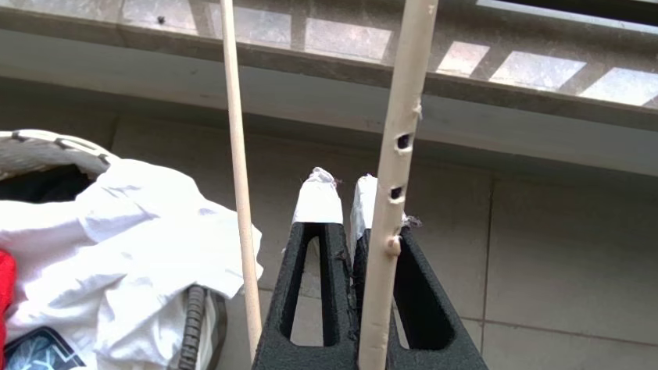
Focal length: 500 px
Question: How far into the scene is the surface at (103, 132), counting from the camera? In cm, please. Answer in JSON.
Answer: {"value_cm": 76.3}

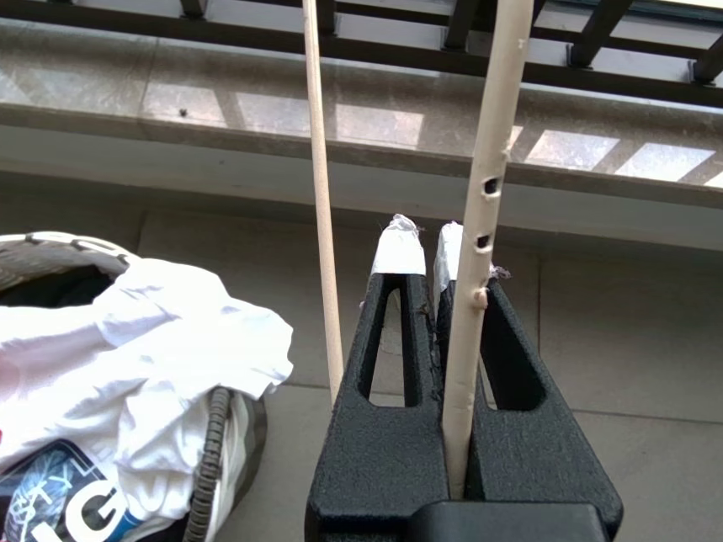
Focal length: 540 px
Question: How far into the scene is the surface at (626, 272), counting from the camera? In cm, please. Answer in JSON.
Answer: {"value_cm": 79.1}

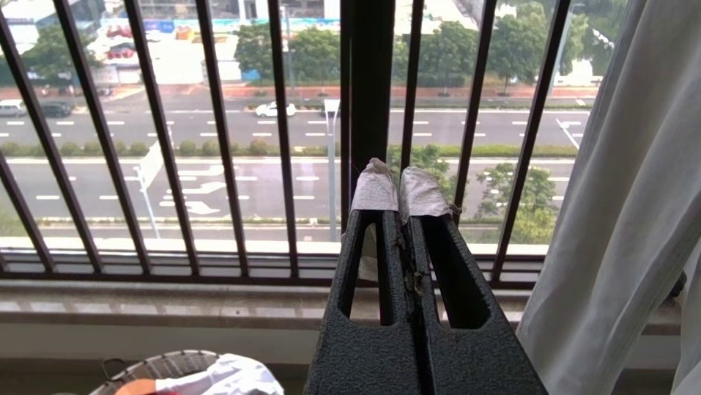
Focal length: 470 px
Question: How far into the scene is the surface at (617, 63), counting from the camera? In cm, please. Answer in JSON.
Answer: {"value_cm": 51.9}

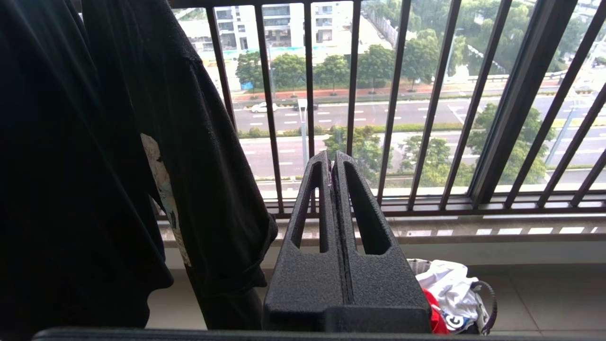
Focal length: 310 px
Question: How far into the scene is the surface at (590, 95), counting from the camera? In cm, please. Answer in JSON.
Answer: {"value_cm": 93.2}

